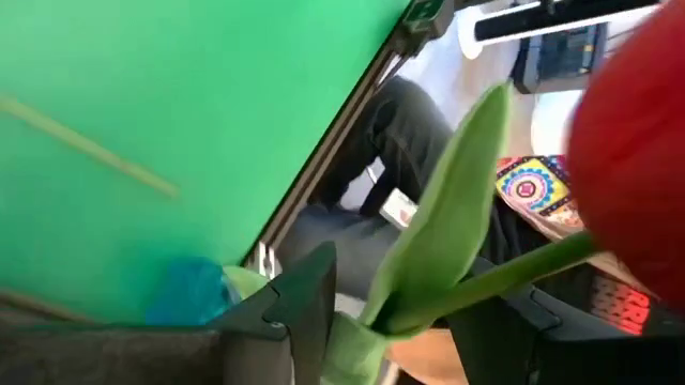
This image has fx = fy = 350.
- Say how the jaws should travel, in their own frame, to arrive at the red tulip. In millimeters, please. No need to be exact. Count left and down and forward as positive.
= -25, -47, -54
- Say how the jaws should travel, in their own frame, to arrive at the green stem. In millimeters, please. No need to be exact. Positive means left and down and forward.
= -27, -26, -45
